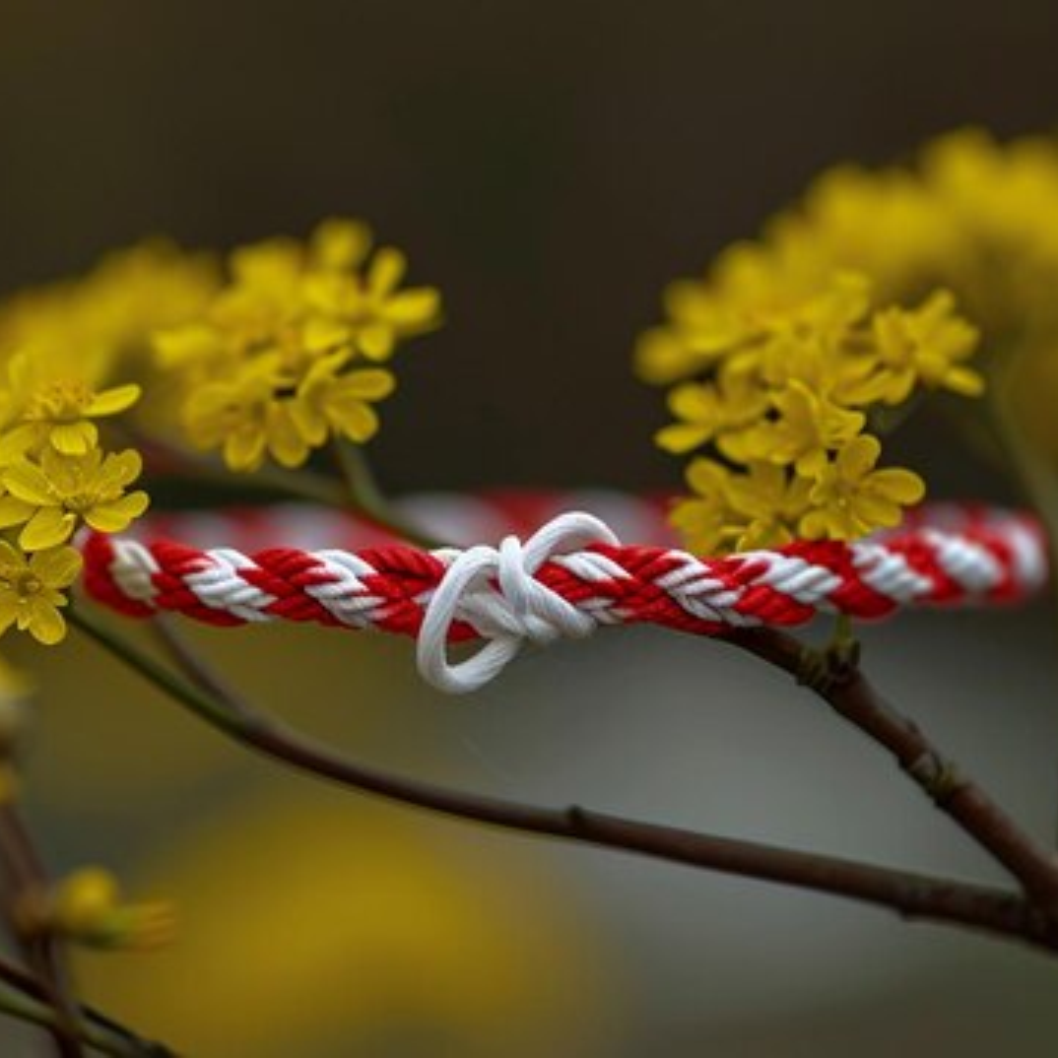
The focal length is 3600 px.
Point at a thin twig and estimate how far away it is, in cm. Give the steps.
Position in the image: (583, 823)
Edges: (78, 619), (1026, 929)
Span in the image = sqrt((1026 - 78)**2 + (929 - 619)**2) = 997 px
Physical span ~ 6.9 cm
Distance = focal length * physical span / span in the image = 3600 * 6.9 / 997 = 24.9 cm
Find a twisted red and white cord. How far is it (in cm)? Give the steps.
Position in the image: (562, 577)
Edges: (93, 595), (1041, 568)
Span in the image = sqrt((1041 - 93)**2 + (595 - 568)**2) = 948 px
Physical span ~ 6.4 cm
Distance = focal length * physical span / span in the image = 3600 * 6.4 / 948 = 24.3 cm
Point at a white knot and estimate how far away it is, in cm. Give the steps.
Position in the image: (503, 601)
Edges: (421, 675), (601, 521)
Span in the image = sqrt((601 - 421)**2 + (675 - 521)**2) = 237 px
Physical span ~ 1.6 cm
Distance = focal length * physical span / span in the image = 3600 * 1.6 / 237 = 24.3 cm
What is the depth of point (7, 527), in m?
0.244
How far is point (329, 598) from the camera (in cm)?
24.3
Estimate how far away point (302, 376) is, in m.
0.266
